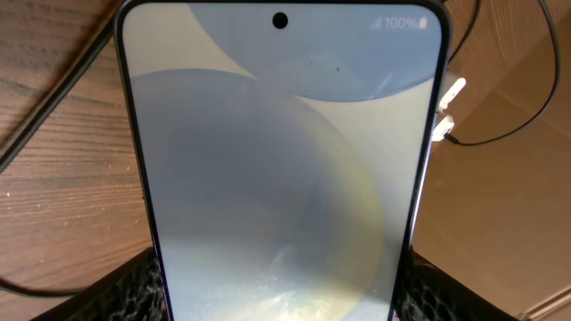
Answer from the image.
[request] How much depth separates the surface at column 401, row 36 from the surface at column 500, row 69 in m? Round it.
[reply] It's 0.58 m farther away.
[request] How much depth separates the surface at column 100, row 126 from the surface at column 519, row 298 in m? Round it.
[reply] It's 0.55 m farther away.
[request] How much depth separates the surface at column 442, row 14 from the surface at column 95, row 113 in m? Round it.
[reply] It's 0.11 m farther away.
